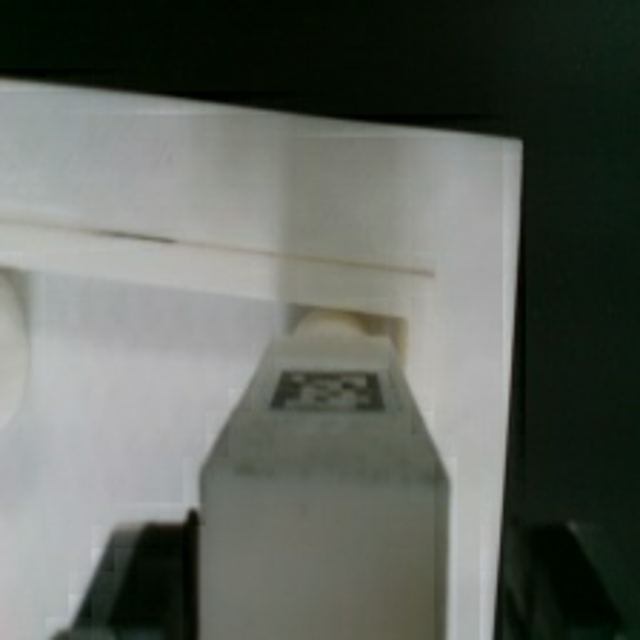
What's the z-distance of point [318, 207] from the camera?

4.6 inches

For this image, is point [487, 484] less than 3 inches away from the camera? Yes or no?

No

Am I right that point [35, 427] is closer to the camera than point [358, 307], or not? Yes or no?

No

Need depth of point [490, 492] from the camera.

4.7 inches

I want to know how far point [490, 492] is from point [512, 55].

2.9 inches

